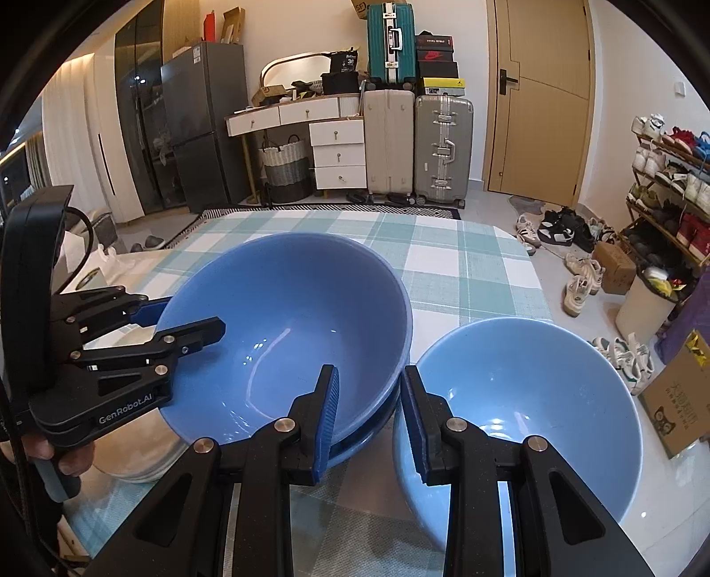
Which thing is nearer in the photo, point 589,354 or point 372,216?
point 589,354

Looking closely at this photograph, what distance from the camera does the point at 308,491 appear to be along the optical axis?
7.72 inches

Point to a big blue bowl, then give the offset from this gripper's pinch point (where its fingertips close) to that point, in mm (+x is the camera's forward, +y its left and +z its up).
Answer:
[289,311], offset (126, 76, 31)

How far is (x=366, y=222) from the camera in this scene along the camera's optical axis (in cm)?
55.8

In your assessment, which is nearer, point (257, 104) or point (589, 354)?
point (589, 354)

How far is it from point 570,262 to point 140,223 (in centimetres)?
418.1

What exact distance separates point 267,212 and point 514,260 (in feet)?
1.928

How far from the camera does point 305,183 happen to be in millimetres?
2084

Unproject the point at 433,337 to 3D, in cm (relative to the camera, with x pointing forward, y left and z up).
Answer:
(32.1, -8.1, -3.8)

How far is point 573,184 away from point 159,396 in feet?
10.203

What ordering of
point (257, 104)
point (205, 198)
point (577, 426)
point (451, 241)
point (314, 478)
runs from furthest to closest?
point (205, 198) > point (257, 104) > point (451, 241) > point (577, 426) > point (314, 478)

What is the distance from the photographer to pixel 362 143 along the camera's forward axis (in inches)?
66.70

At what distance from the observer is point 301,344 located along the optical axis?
0.802 feet

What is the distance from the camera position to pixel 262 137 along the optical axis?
1988mm

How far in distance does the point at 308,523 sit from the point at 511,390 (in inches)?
8.44

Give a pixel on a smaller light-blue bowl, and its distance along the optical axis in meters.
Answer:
[524, 422], 0.204 meters

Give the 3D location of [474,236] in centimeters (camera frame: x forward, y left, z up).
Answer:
(50.7, -21.7, 14.1)

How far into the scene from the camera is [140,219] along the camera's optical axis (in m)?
2.462

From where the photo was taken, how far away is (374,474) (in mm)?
207
